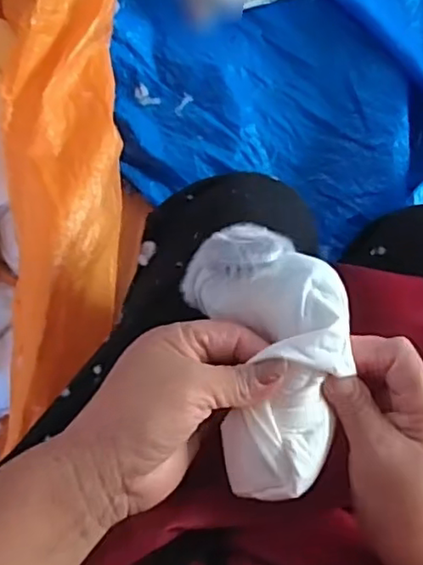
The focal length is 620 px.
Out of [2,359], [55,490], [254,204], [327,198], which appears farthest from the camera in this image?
[327,198]

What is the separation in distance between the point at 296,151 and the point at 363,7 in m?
0.211

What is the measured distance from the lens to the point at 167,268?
46.3 cm

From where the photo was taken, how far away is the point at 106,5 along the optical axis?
723 millimetres

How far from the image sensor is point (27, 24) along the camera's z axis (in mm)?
665

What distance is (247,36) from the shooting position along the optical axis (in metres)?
0.842

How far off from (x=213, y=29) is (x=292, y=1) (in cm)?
11.9

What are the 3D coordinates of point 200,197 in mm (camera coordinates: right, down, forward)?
(-8, -67, 489)

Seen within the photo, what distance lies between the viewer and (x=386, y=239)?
0.474 meters

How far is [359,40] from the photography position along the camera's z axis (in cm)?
81.6

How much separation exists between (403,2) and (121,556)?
789 mm

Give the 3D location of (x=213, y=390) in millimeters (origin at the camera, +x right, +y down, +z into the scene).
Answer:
(1, 56, 323)

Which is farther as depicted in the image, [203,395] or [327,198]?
[327,198]

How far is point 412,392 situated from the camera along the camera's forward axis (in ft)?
1.113

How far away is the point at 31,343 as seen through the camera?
0.591 m

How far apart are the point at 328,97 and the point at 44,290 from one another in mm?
470

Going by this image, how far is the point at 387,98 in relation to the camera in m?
0.797

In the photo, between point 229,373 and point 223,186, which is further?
point 223,186

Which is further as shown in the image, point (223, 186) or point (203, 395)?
point (223, 186)

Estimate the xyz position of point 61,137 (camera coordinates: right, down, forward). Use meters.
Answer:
(-0.161, -0.158, 0.681)

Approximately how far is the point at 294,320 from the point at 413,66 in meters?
0.575

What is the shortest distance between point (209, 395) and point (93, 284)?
38.8 centimetres

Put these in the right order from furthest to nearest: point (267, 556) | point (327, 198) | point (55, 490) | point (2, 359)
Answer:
point (327, 198)
point (2, 359)
point (267, 556)
point (55, 490)
